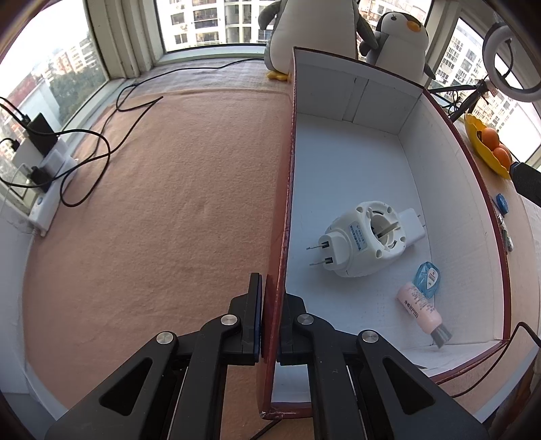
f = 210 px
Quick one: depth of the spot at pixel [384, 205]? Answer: Somewhere near 15.2 centimeters.
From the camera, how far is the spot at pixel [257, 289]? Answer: Maybe 9.8 centimeters.
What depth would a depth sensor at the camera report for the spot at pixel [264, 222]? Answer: It's 19.2 centimeters away.
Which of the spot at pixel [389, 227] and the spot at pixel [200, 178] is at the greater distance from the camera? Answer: The spot at pixel [200, 178].
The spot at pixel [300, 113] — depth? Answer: 26.4 centimeters.
